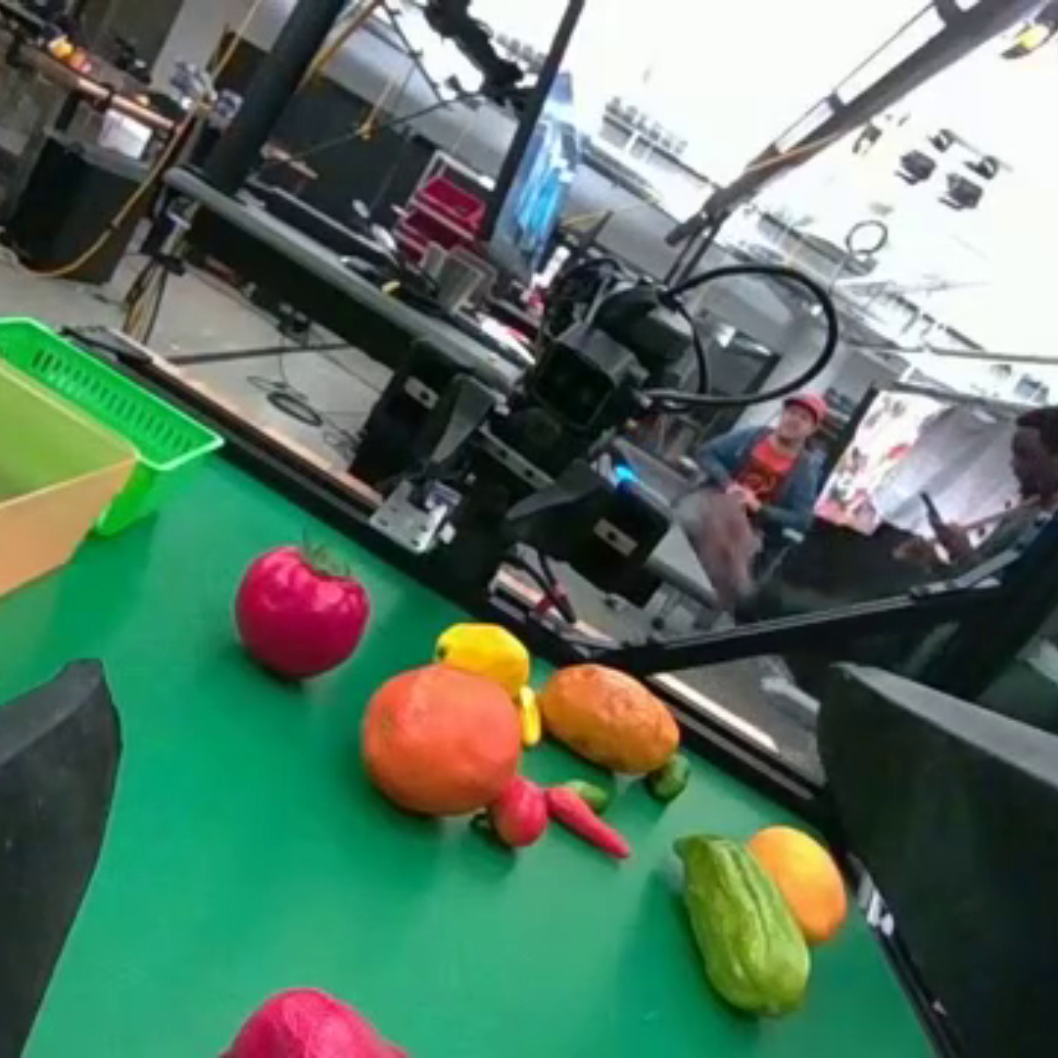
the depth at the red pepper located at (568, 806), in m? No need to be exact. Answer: 0.54 metres
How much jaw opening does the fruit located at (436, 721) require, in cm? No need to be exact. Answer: 7 centimetres
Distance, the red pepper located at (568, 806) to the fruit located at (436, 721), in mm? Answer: 144 millimetres
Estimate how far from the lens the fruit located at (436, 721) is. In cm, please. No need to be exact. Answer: 44 centimetres
